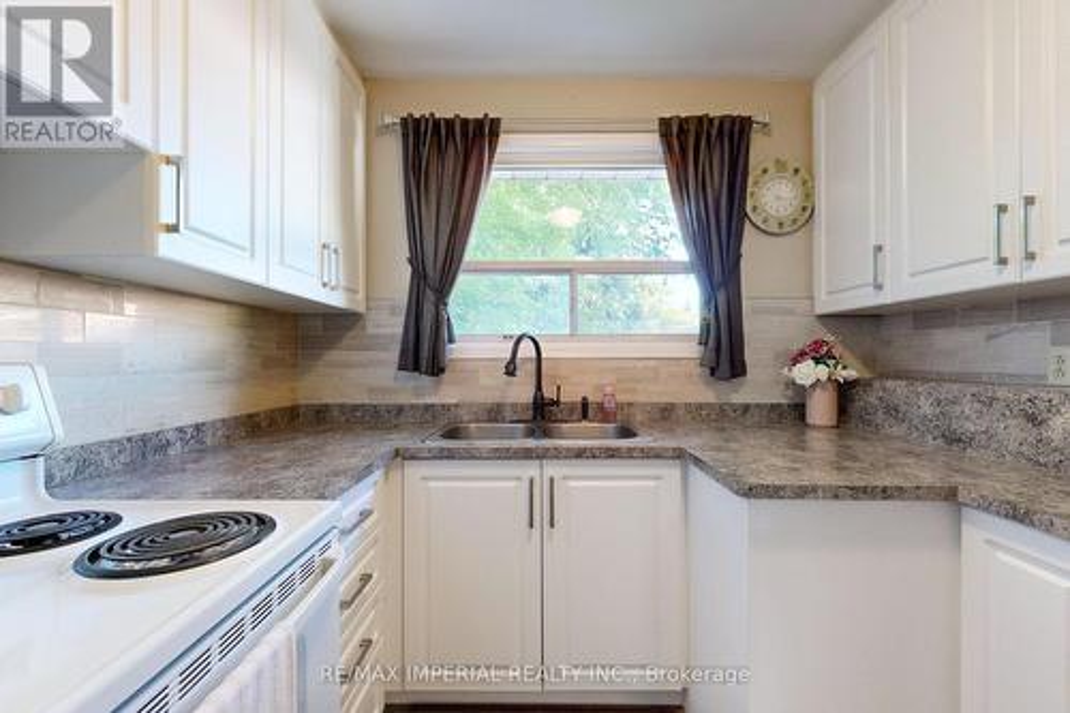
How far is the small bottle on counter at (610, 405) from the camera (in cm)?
227.0
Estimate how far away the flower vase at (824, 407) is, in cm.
217.2
